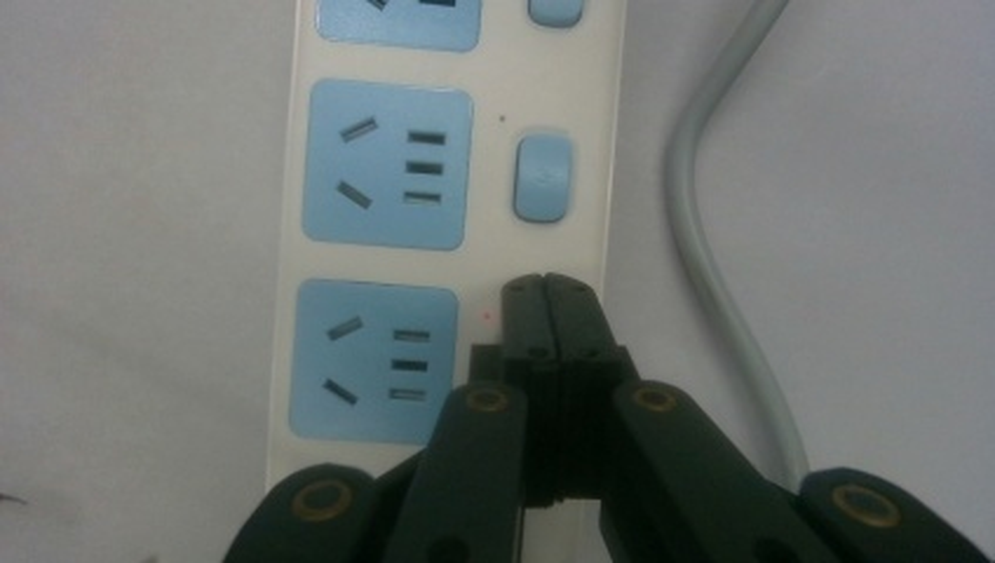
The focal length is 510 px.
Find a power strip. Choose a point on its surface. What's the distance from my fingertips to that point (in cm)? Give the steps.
Where the fingertips would meet: at (536, 310), depth: about 11.2 cm
Power strip: at (454, 97), depth: about 10.8 cm
Forward = object depth - fingertip depth = 10.8 - 11.2 = -0.4 cm
Right of the fingertips: about -1.8 cm
Down from the fingertips: about -4.6 cm
Total distance = sqrt(forward^2 + right^2 + down^2) = sqrt((-0.4)^2 + (-1.8)^2 + (-4.6)^2) = 5.0 cm
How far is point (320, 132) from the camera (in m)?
0.108
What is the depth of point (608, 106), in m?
0.110
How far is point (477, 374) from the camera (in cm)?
8.4
